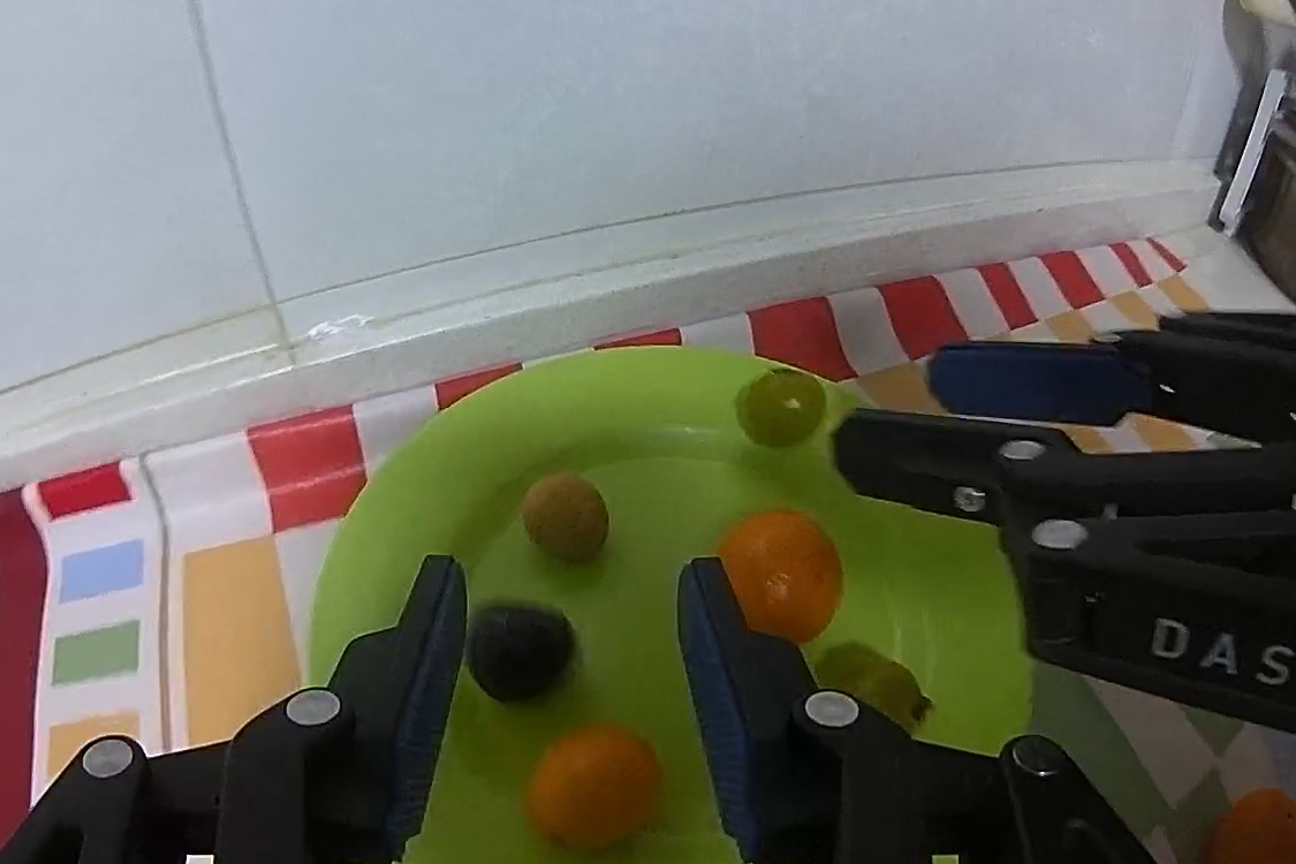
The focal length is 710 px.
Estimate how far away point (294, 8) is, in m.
0.173
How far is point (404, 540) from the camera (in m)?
0.217
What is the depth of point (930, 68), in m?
0.262
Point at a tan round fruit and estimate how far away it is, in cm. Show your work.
Position in the image: (566, 517)
Edge pixels: (543, 478), (590, 561)
Size in the image = sqrt((590 - 543)**2 + (561 - 478)**2) = 95 px
Physical size ~ 3.0 cm
Depth = focal length * physical size / size in the image = 710 * 3.0 / 95 = 22.4 cm
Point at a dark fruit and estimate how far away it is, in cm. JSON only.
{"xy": [523, 650], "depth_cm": 17.8}
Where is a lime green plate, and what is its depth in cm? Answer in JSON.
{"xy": [961, 630], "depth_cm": 18.8}
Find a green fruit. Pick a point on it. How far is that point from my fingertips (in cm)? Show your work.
Where the fingertips would meet: at (570, 582), depth ~ 13.1 cm
Green fruit: at (779, 408), depth ~ 23.4 cm
Ahead = object depth - fingertip depth = 23.4 - 13.1 = 10.3 cm
Right of the fingertips ~ 7.1 cm
Down from the fingertips ~ -3.1 cm
Distance = sqrt(ahead**2 + right**2 + down**2) = sqrt(10.3**2 + 7.1**2 + (-3.1)**2) = 12.9 cm
